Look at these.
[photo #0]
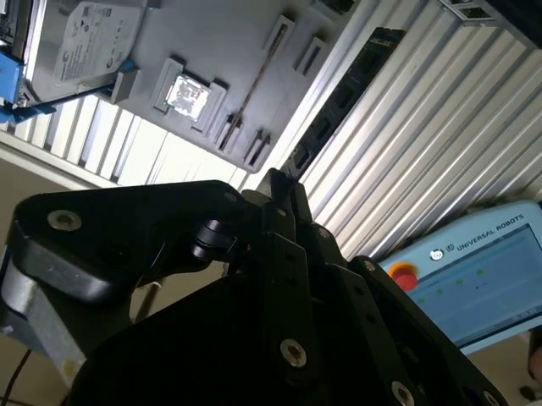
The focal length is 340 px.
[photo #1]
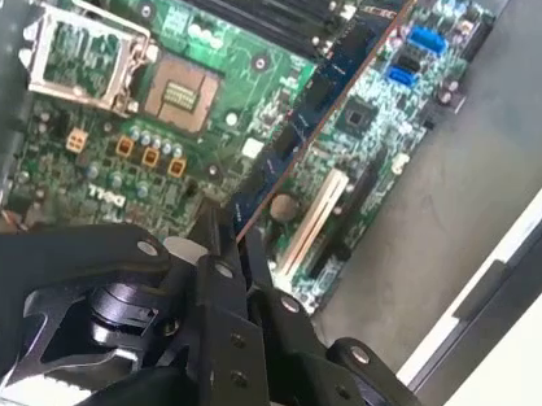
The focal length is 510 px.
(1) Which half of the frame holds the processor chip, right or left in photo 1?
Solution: left
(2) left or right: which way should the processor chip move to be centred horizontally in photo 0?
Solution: right
